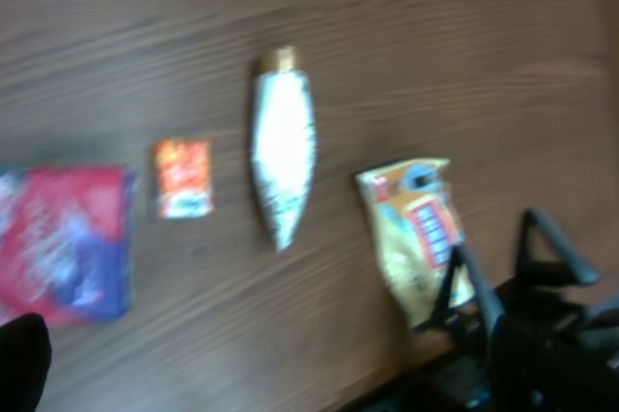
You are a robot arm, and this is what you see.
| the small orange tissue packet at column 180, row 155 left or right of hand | left |
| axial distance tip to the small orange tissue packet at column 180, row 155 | 31 centimetres |
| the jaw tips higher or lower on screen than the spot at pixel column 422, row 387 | higher |
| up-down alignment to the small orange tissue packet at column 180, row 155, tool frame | 8 centimetres down |
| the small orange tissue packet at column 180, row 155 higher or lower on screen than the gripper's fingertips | higher |
